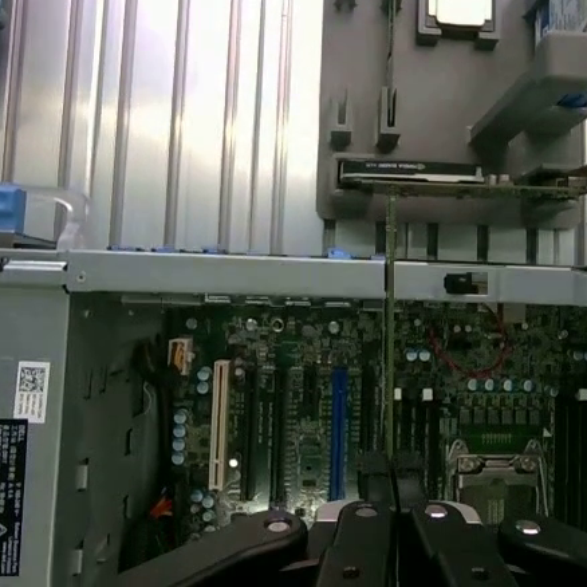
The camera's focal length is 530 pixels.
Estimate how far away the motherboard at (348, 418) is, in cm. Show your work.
Physical size ≈ 27.4 cm
Edge pixels: (171, 422), (554, 415)
Apparent size = √((554 − 171)² + (422 − 415)²) = 383 px
Distance from the camera = focal length × physical size ÷ apparent size = 530 × 27.4 ÷ 383 = 37.9 cm
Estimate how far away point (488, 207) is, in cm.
41.1
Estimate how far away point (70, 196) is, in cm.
26.0
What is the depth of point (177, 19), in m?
0.404
